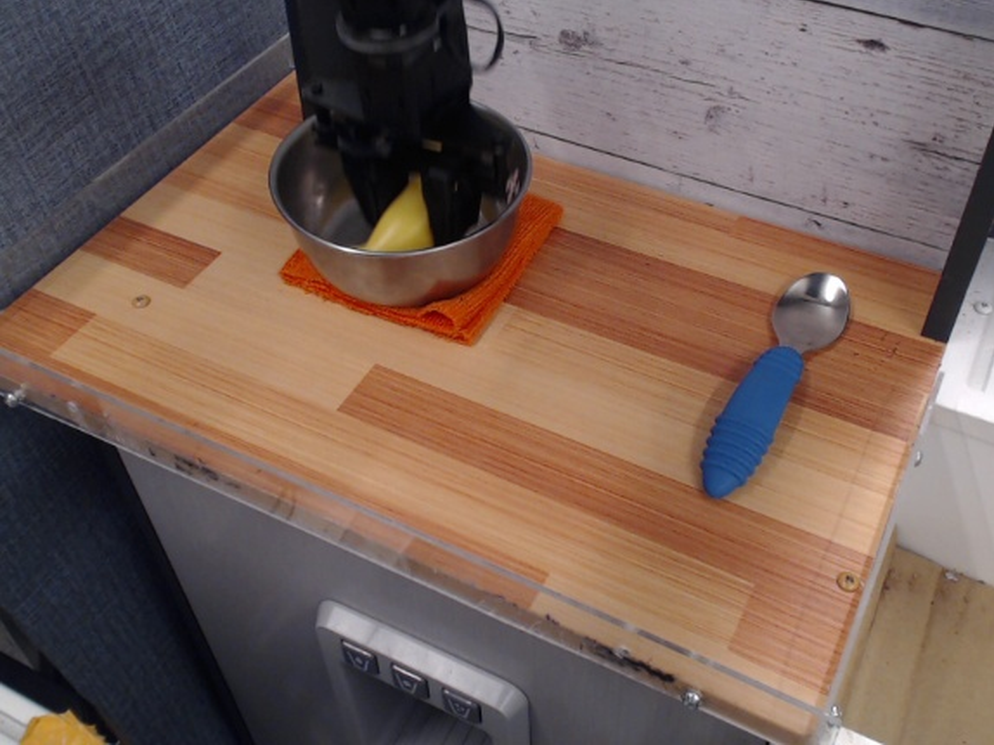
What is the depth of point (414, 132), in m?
0.434
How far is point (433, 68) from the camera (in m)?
0.428
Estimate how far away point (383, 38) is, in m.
0.399
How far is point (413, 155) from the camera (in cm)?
45.4
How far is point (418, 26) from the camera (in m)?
0.403
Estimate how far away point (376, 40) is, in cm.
39.8
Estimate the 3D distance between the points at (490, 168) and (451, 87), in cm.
3.9
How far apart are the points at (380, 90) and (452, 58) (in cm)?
3.5
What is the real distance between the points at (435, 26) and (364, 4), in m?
0.029
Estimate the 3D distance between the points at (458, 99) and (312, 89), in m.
0.065
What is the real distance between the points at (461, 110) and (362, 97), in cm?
4.1
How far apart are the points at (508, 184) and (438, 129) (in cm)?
3.7
